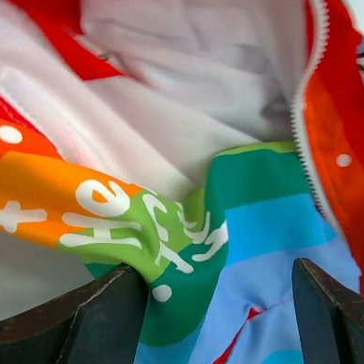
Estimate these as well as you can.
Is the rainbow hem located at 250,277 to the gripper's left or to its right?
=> Right, that's it.
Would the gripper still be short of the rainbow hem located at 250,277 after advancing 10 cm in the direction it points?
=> no
